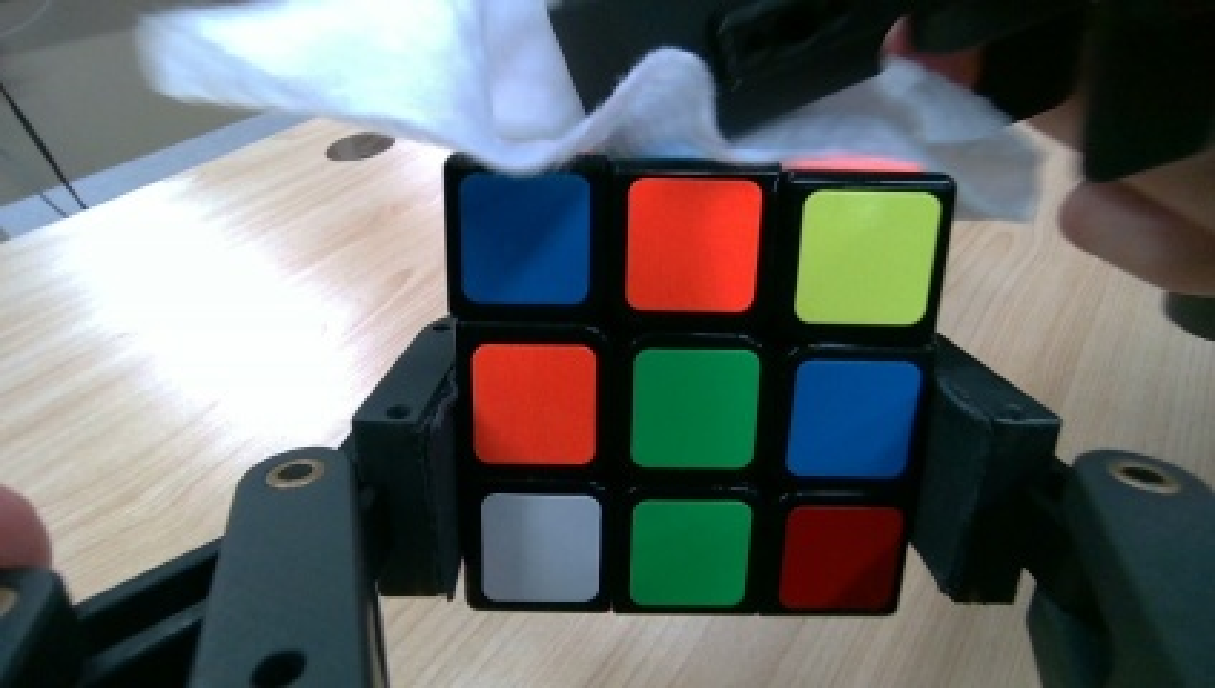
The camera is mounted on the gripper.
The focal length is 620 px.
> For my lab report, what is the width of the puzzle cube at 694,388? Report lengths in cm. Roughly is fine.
About 6 cm across.
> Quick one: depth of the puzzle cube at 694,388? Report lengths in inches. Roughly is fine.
Somewhere near 3 in.
